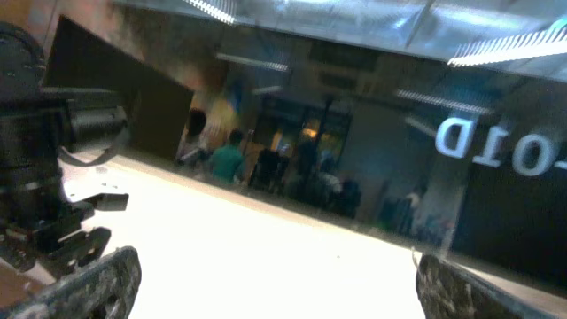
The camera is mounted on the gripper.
Question: What's the depth of point (250, 158) in this frame? In cm, please. Roughly is fine. Leave out the unit.
Answer: 156

Question: What's the depth of point (502, 148) in this frame? In cm, please. Roughly is fine. Leave out the unit.
Answer: 136

Question: What's the depth of point (404, 171) in this frame? In cm, please. Roughly is fine. Leave out the unit.
Answer: 144

